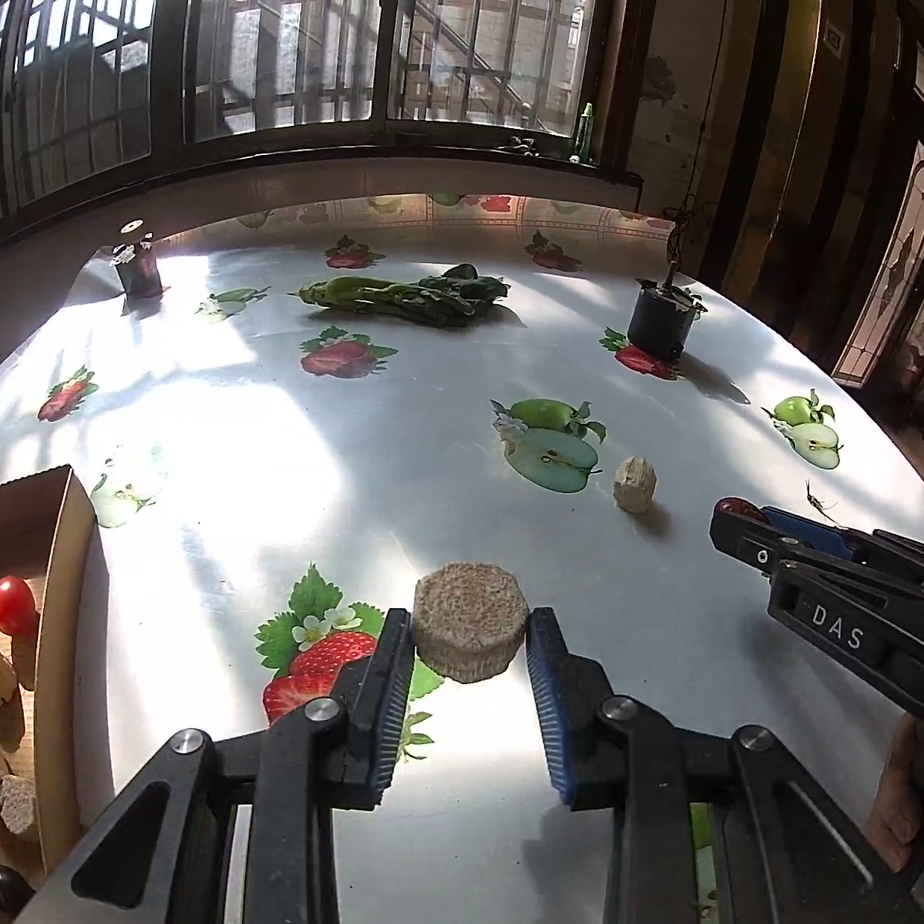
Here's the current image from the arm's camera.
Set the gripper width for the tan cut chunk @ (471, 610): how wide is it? 0.028 m or so.
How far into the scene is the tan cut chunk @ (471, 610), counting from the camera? Approximately 0.112 m.
